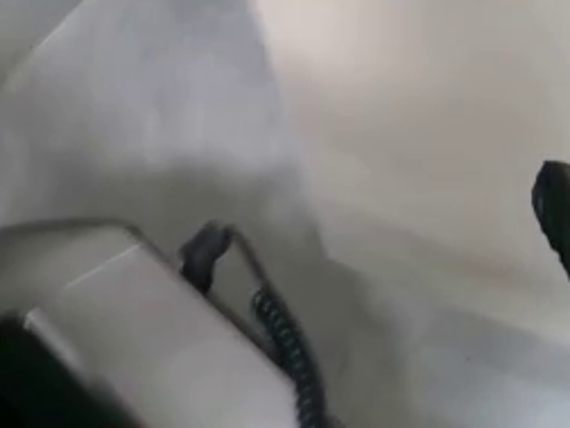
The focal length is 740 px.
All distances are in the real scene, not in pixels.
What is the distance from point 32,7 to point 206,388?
473mm

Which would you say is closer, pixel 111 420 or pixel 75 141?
pixel 111 420

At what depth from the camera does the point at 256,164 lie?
0.782 metres

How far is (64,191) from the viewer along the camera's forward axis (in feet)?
2.762

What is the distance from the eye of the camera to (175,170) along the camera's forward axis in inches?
31.77

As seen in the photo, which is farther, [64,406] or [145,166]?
[145,166]

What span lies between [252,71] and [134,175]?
0.174 meters

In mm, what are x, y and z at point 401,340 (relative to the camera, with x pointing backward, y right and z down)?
(-698, 105, 116)

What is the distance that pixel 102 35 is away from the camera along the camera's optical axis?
863 mm

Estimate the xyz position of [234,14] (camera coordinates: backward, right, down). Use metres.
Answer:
(-0.819, -0.058, -0.221)

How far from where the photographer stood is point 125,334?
607mm

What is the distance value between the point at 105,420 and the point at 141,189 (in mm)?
300

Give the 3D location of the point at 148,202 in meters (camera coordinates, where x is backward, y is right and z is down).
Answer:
(-0.809, -0.152, -0.012)

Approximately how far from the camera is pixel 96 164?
83.7 centimetres

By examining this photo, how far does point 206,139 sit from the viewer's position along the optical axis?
803mm

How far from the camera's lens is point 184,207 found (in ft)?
2.607

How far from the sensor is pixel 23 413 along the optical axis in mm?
582

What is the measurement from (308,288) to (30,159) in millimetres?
378

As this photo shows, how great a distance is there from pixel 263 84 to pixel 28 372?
15.28 inches

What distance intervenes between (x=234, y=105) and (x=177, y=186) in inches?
4.25
